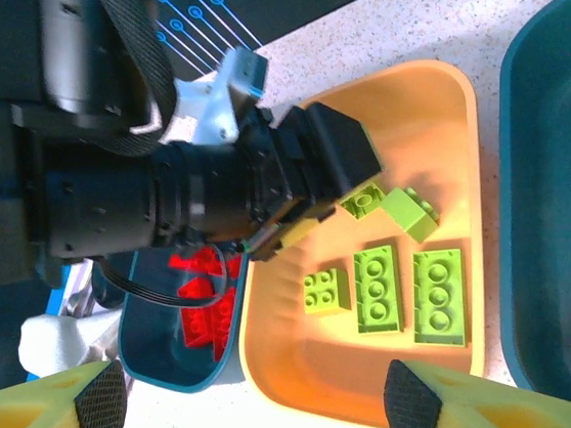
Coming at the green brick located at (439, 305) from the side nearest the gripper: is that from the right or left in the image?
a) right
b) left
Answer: b) left
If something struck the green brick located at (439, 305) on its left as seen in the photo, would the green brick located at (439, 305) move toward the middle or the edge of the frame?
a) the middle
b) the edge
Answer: b) the edge
